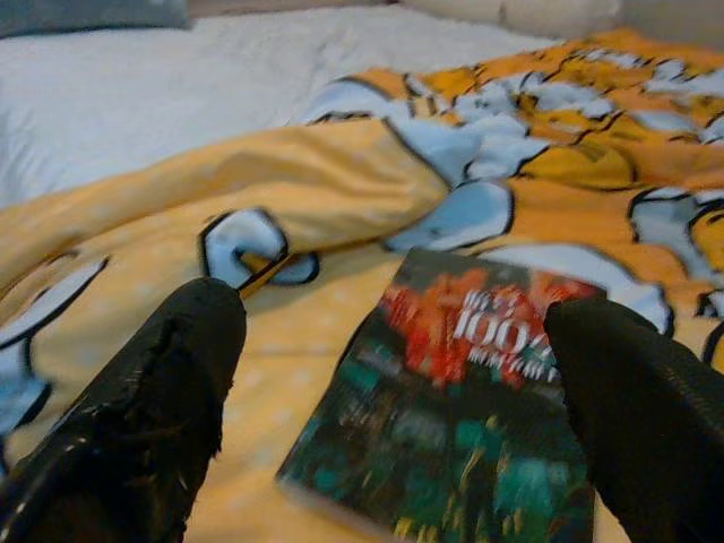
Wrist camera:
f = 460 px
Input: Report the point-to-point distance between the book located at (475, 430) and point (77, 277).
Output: Roughly 26.4 centimeters.
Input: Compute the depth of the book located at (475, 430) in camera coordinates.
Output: Roughly 23.5 centimeters from the viewpoint.
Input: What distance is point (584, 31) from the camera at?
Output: That's 101.4 centimeters.
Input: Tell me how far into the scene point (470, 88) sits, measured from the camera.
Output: Depth: 71.5 centimeters.
